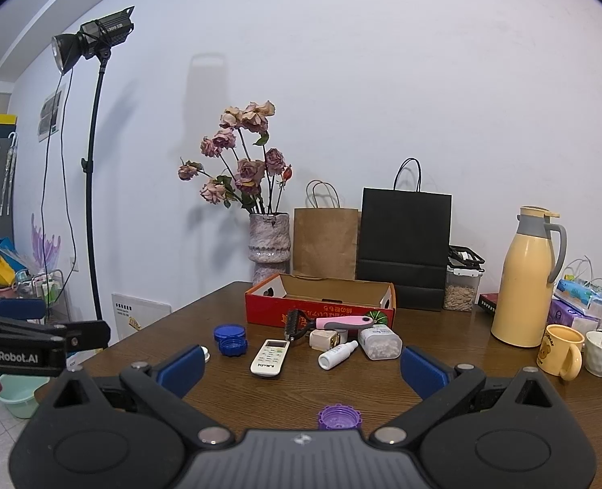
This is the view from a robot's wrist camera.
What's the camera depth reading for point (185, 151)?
1.09 metres
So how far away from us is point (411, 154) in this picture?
0.86 metres
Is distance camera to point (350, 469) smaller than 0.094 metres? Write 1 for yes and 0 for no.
1
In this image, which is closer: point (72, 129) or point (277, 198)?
point (277, 198)
